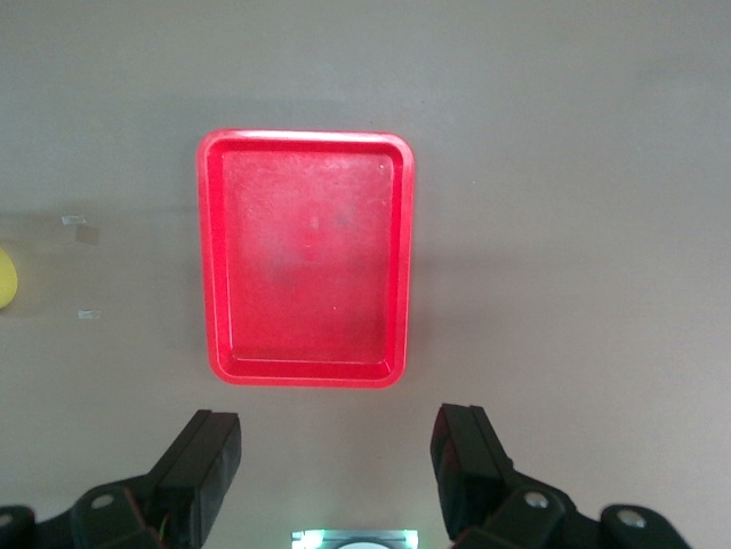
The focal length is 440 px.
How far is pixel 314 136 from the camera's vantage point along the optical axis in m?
0.529

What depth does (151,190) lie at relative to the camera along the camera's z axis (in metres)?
0.571

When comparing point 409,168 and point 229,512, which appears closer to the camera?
point 409,168

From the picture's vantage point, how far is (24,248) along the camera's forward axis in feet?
1.938

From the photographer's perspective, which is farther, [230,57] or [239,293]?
[239,293]

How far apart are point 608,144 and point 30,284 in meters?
0.790

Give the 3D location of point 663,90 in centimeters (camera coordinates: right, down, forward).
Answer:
(36.3, -22.8, 53.9)

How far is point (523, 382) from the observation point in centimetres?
63.1

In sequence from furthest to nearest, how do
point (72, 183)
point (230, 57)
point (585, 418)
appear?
point (585, 418) > point (72, 183) > point (230, 57)

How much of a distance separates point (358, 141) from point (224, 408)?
42.2 cm

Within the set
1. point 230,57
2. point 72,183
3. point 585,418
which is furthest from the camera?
point 585,418

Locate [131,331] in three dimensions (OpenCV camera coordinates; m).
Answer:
(-0.332, 0.077, 0.617)

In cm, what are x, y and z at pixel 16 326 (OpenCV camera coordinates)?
(-49.5, 7.1, 61.6)

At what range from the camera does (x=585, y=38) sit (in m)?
0.526

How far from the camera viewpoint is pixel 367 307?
23.78 inches

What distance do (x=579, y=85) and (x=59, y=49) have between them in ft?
2.087

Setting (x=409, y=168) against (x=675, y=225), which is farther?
(x=675, y=225)

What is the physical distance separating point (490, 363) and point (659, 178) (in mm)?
325

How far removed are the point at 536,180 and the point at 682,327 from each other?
0.299m

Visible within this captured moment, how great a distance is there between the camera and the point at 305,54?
53.2 cm

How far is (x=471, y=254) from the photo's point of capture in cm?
58.8

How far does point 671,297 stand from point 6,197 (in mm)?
900

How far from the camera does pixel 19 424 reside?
65.1 cm
